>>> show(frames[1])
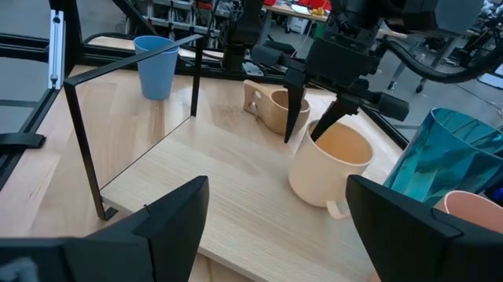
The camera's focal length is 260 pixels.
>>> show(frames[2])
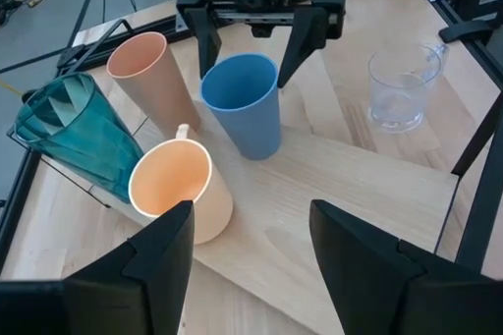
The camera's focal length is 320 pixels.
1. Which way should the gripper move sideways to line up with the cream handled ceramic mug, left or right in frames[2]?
Left.
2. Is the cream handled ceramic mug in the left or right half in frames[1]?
Right.
